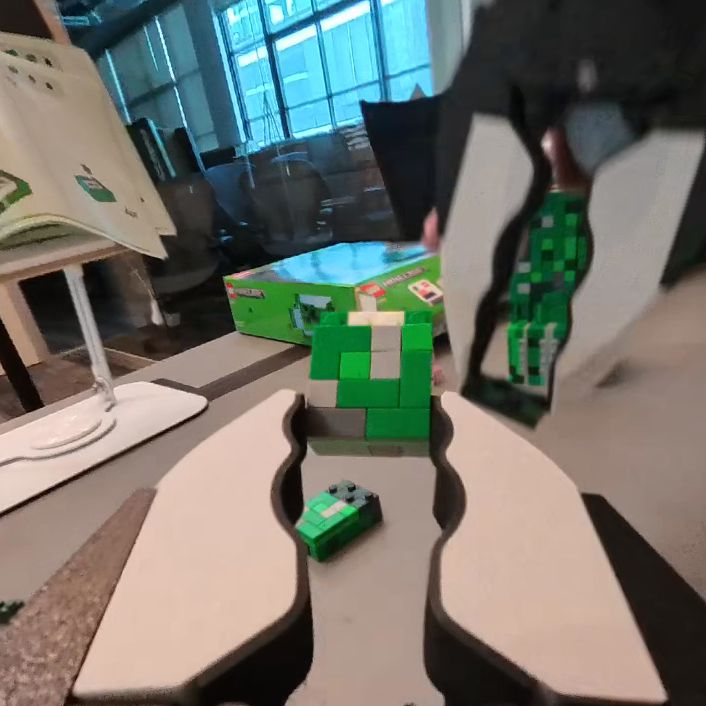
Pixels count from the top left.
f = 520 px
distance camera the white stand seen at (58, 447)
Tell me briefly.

That's 455 mm.

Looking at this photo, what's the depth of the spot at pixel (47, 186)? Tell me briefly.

Maybe 415 mm.

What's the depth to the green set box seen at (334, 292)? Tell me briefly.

Looks like 561 mm.

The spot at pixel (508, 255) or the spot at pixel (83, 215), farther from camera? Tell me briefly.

The spot at pixel (83, 215) is the more distant one.

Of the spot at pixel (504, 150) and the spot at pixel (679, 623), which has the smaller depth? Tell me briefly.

Should be the spot at pixel (679, 623).

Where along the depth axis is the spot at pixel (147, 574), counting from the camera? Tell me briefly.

Looks like 73 mm.

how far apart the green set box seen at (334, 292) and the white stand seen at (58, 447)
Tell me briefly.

298 mm or so.

